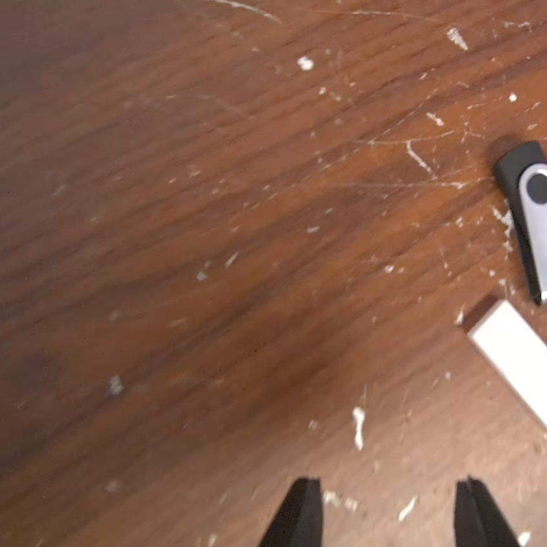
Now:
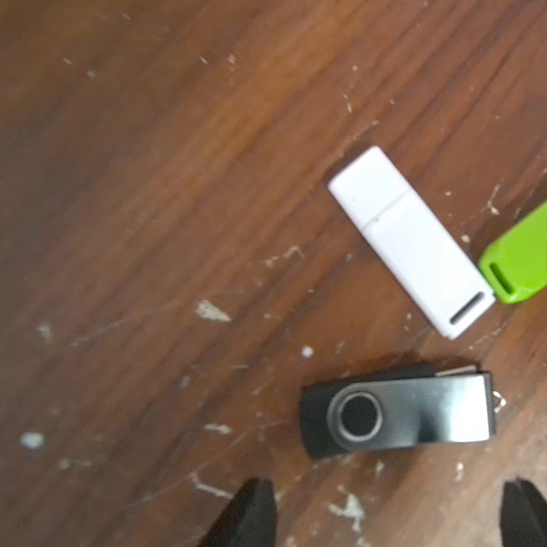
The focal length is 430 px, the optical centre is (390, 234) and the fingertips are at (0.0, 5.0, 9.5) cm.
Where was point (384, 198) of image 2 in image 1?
out of view
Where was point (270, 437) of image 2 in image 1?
[468, 142]
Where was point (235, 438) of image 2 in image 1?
[444, 131]
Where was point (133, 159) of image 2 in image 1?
out of view
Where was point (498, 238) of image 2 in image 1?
out of view
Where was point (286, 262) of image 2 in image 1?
[517, 30]
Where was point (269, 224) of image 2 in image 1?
out of view
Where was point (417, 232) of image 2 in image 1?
out of view
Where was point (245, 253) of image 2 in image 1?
[492, 10]
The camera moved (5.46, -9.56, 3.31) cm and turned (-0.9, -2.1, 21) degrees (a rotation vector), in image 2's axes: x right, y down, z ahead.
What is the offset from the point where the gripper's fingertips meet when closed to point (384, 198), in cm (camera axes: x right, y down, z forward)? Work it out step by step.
Same point in image 1: out of view, so can't triangulate
Depth ≈ 12.3 cm
Right of the camera = (x − centre x) × depth / focal length = (384 − 390) × 12.3 / 430 = -0.2 cm
Down from the camera = (y − centre y) × depth / focal length = (198 − 234) × 12.3 / 430 = -1.0 cm
Offset = (right, down, depth) − fingertips = (-0.2, -1.0, 12.3) − (0.0, 5.0, 9.5) = (-0.2, -6.0, 2.8) cm
Would closing now pinch that exact spot? no
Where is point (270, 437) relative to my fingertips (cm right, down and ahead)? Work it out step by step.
Same point in image 1: (468, 142)
Lens distortion: small
Without the rotation = (468, 142) rotated by (0.9, 2.1, -21) degrees = (444, 110)
Disparity in y = 110 − 437 = -327 px
Pixels from centre = 110 − 234 = -124 px
Depth = (focal length × move down − pixels from centre × move ahead) / disparity = (430 × (-9.56) − (-124) × 3.31) / (-327) = (-4110.8 − (-410.44)) / (-327) = -3700.36 / (-327) = 11.3 cm
Right of the camera ≈ -3.2 cm
Down from the camera ≈ 5.0 cm
Offset = (right, down, depth) − fingertips = (-3.2, 5.0, 11.3) − (0.0, 5.0, 9.5) = (-3.2, 0.0, 1.8) cm
Would closing now pinch that exact spot? no
